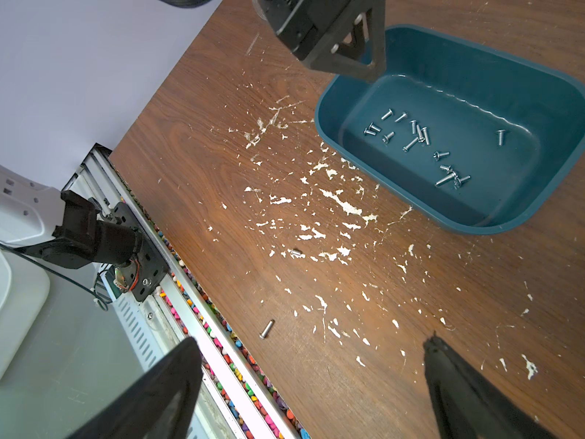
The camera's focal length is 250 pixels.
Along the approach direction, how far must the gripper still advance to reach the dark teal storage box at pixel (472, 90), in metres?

0.260

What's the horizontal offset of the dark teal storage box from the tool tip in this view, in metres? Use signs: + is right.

0.190

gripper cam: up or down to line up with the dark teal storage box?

up

